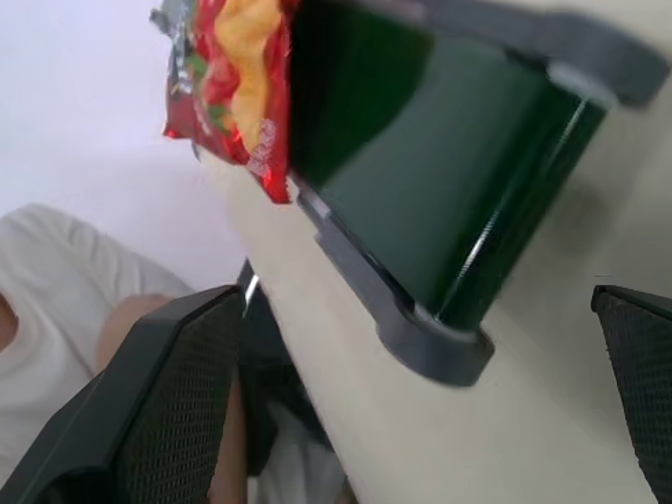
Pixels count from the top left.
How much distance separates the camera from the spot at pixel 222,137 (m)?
0.233

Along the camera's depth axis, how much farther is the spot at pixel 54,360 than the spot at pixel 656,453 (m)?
0.515

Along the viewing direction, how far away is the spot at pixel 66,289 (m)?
0.660

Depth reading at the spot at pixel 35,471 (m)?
0.059

